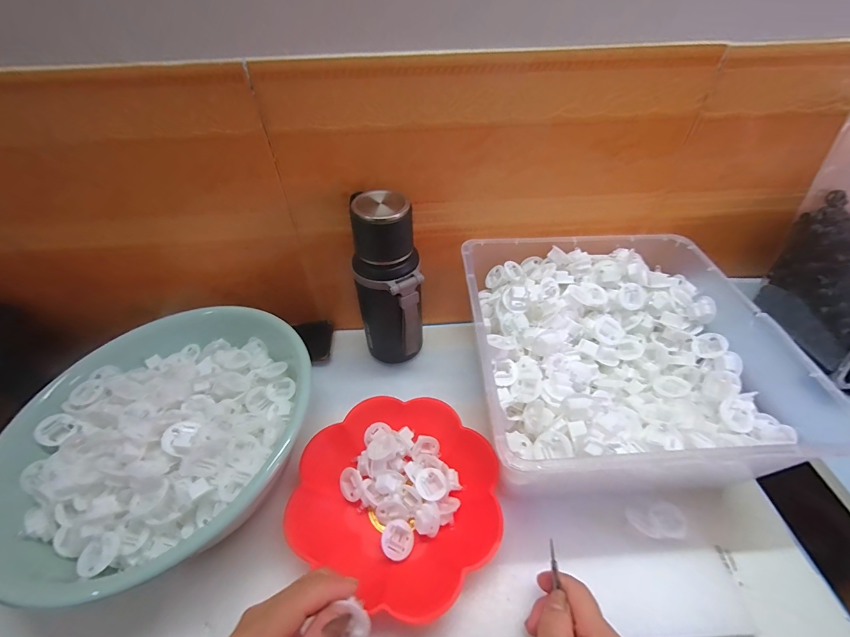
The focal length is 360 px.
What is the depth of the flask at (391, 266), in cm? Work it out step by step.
Endpoints: (372, 189), (403, 362)
True size ≈ 21.5 cm
Apparent size = √((403 - 372)² + (362 - 189)²) = 176 px
Depth = focal length × true size / apparent size = 360 × 21.5 / 176 = 44.0 cm
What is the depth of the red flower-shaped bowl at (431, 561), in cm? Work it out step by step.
Endpoints: (418, 397), (418, 625)
True size ≈ 23.5 cm
Apparent size = 625 - 397 = 228 px
Depth = focal length × true size / apparent size = 360 × 23.5 / 228 = 37.1 cm
